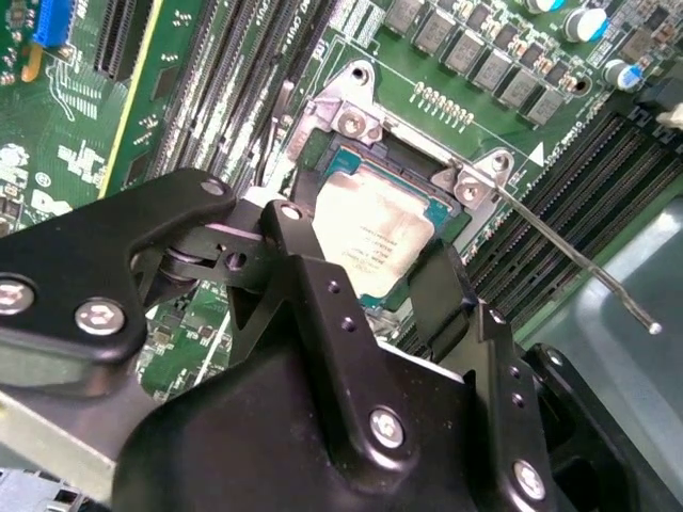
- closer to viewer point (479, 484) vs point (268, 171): point (479, 484)
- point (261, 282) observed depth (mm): 112
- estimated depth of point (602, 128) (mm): 136
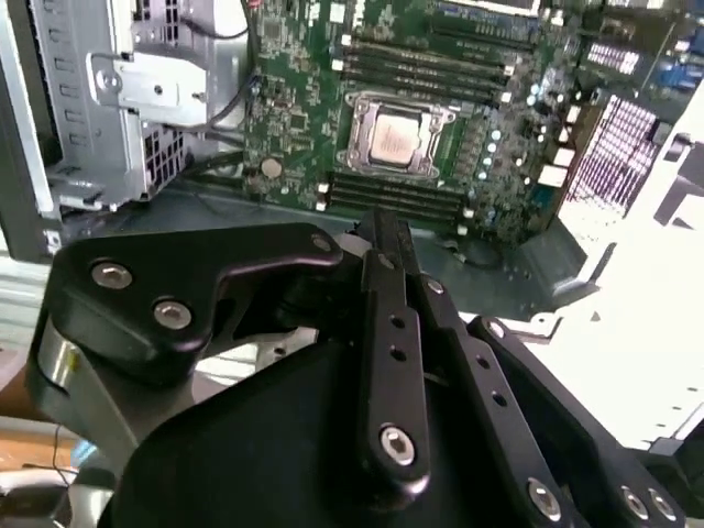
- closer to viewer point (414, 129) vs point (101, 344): point (101, 344)
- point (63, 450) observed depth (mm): 965
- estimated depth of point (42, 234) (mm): 321
